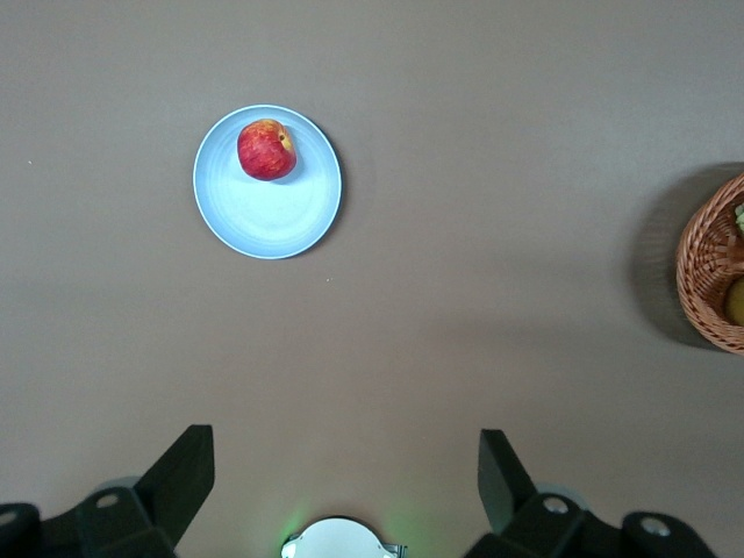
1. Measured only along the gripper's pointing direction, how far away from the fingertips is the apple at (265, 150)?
35.7 centimetres
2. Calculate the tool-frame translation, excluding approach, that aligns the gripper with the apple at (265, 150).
left 11.4 centimetres and up 18.1 centimetres
